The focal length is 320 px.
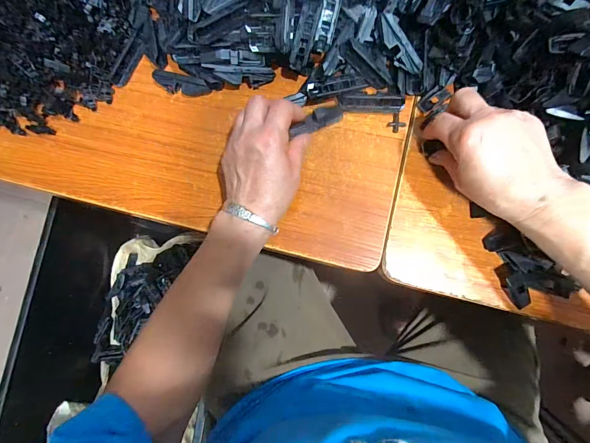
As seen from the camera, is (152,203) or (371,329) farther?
(371,329)

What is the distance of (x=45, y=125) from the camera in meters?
0.411

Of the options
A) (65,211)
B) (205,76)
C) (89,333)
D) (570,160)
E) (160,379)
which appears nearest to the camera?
(160,379)

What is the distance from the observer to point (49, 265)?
693 millimetres

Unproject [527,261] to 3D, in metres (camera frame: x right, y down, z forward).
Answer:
(0.240, 0.041, 0.331)

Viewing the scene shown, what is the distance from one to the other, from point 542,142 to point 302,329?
0.336 metres

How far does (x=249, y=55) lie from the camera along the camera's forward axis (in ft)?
1.225

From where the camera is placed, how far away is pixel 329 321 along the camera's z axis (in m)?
0.467

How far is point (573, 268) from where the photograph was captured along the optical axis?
0.243m

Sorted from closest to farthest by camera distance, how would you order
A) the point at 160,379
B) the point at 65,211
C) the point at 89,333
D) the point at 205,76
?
the point at 160,379, the point at 205,76, the point at 65,211, the point at 89,333

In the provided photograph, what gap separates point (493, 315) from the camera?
423mm

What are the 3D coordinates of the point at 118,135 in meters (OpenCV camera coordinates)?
(-0.222, -0.108, 0.403)

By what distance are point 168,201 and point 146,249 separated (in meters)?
0.566

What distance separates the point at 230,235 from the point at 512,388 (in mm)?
394

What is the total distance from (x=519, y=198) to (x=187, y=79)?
14.80 inches

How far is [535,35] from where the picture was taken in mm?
315

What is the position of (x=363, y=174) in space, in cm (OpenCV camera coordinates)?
(7.9, -5.4, 36.7)

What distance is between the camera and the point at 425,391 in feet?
1.100

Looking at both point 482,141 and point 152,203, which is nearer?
point 482,141

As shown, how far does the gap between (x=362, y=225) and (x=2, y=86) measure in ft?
1.567

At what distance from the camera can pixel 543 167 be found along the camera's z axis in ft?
0.852

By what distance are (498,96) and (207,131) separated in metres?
0.331
